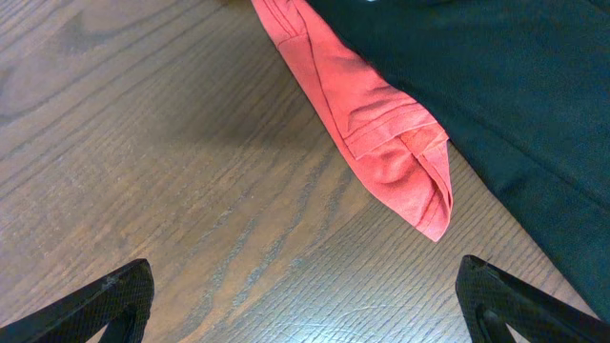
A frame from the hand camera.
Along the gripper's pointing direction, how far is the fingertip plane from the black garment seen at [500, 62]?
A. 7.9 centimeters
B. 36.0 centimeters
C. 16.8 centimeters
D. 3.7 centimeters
C. 16.8 centimeters
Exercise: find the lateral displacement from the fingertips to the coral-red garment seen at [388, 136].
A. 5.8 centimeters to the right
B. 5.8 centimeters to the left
A. 5.8 centimeters to the right
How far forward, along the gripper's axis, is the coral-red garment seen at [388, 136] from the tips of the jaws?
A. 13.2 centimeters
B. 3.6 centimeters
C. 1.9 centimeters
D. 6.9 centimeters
A. 13.2 centimeters
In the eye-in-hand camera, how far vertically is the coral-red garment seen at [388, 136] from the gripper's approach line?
0.4 centimeters up
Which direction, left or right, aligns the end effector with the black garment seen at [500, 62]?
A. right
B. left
A. right
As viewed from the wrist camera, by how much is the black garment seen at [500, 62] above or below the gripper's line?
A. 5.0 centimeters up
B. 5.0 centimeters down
A. 5.0 centimeters up
